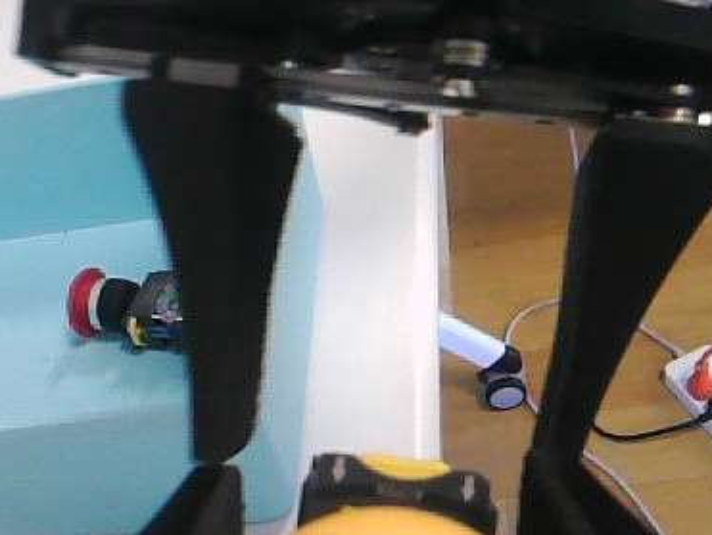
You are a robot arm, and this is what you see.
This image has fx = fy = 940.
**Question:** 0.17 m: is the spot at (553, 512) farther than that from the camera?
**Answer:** no

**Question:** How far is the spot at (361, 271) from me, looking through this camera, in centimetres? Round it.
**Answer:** 52 cm

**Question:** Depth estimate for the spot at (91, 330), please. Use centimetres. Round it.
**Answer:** 52 cm

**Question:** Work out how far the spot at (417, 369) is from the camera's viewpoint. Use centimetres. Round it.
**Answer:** 47 cm

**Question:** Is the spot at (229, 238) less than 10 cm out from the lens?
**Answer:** no

